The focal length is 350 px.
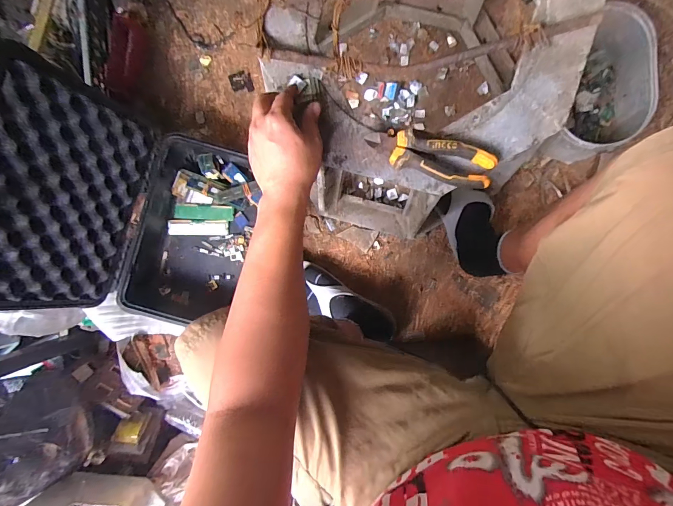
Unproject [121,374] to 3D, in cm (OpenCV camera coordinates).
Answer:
(-47.8, 27.1, 78.7)

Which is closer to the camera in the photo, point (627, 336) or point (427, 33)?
point (627, 336)

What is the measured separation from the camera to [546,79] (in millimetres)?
418

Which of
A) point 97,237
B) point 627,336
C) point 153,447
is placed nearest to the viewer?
point 627,336

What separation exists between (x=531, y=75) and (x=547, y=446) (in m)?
0.397

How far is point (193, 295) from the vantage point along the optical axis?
0.796m

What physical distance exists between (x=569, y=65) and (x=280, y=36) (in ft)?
1.154

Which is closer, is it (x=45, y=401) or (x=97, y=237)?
(x=97, y=237)

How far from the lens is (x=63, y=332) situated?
802mm

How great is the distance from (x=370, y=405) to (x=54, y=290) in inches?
22.08

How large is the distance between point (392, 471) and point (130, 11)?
101.8 centimetres

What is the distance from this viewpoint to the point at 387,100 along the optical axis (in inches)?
30.34

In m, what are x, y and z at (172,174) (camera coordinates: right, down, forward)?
(-0.351, -0.169, 0.758)

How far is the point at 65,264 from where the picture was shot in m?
0.605

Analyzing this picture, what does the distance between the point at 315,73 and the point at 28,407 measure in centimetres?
85.8

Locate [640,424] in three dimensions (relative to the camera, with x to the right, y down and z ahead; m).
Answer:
(0.274, 0.154, 0.318)

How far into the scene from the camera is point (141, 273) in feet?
2.425

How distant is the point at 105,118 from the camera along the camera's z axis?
1.988ft

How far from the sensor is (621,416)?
0.324m

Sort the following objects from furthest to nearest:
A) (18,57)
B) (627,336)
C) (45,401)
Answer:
(45,401) → (18,57) → (627,336)

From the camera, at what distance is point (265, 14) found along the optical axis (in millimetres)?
440

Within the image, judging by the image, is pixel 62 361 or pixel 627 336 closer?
pixel 627 336

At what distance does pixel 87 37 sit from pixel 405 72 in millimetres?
669
